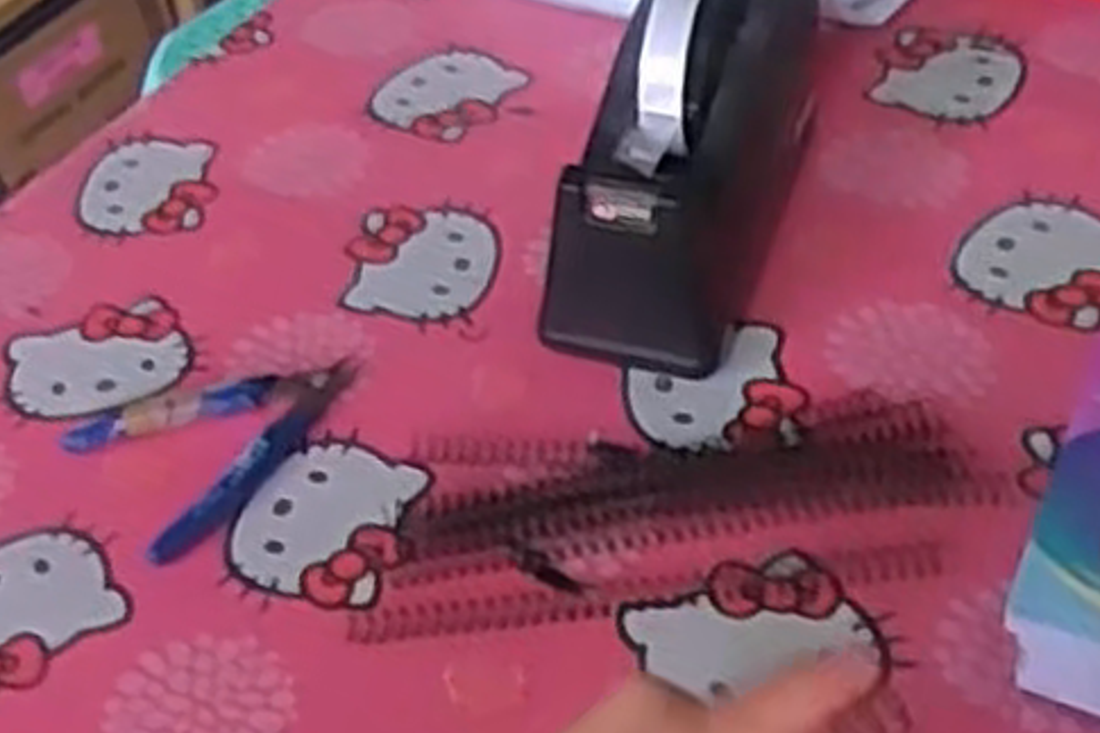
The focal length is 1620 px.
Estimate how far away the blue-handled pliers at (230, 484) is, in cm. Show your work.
Edges: (61, 444), (355, 366)
Actual span parallel to the image plane: about 12.4 cm
Span in pixels = sqrt((355 - 61)^2 + (444 - 366)^2) = 304 px
Distance from the camera = focal length * actual span / span in pixels = 1620 * 12.4 / 304 = 66.1 cm
